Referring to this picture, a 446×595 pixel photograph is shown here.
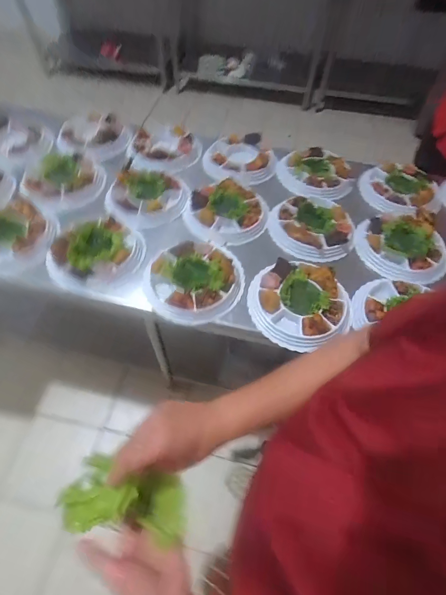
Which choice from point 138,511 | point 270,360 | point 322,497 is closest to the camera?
point 322,497

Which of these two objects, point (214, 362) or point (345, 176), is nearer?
point (345, 176)

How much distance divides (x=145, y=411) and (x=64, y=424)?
1.104 feet

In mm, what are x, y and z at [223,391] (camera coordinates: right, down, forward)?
(3, 389, 1318)

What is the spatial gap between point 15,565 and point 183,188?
1.429 meters

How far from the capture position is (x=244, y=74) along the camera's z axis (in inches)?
92.88

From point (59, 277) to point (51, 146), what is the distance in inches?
22.04

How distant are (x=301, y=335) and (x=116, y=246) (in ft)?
1.582

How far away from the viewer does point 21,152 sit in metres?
0.976

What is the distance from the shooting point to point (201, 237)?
0.846 m

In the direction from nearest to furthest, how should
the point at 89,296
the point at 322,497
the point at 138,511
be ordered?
1. the point at 322,497
2. the point at 138,511
3. the point at 89,296

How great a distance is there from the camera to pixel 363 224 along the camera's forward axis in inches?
33.58

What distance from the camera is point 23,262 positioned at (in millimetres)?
736

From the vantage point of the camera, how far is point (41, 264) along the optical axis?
0.730m

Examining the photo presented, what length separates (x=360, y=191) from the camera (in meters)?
0.967

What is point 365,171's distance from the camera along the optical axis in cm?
99.8

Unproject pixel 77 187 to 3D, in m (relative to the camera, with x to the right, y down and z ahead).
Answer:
(-0.399, -0.301, 0.873)

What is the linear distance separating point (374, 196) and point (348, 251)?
11.14 inches

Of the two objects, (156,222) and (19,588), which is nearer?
(156,222)

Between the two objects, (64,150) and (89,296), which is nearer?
(89,296)

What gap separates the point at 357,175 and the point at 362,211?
0.145 metres

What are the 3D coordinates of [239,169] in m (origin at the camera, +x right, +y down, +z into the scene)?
(0.049, -0.388, 0.966)

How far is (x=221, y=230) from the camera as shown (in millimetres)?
831
